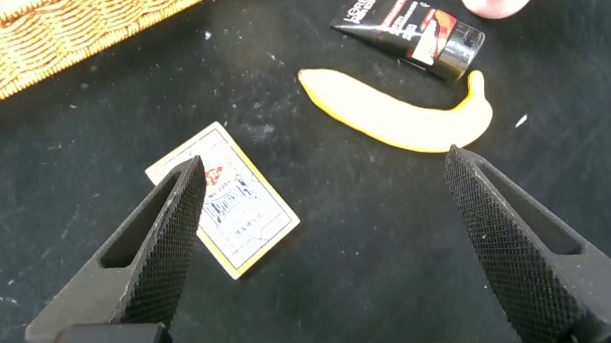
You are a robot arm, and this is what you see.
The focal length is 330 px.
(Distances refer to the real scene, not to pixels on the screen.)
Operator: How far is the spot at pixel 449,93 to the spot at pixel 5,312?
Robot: 15.1 inches
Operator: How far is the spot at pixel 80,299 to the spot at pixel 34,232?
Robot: 7.6 inches
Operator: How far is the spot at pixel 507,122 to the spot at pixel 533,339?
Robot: 12.1 inches
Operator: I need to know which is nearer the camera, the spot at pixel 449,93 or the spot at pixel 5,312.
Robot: The spot at pixel 5,312
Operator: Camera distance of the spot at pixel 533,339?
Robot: 3.1 inches
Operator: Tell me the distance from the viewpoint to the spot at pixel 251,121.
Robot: 10.2 inches
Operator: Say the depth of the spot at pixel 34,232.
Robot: 8.1 inches
